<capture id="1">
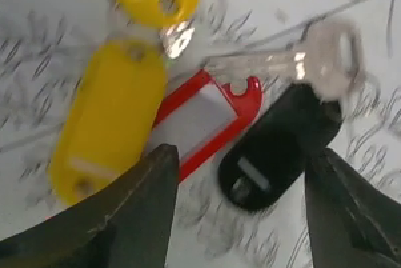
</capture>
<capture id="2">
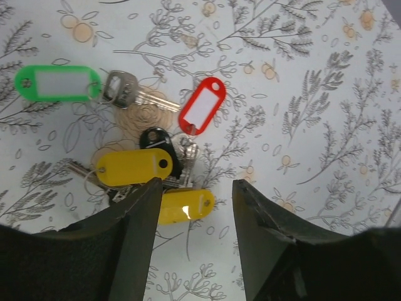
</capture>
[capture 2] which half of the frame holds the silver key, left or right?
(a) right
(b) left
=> b
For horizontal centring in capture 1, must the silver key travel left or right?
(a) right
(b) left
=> b
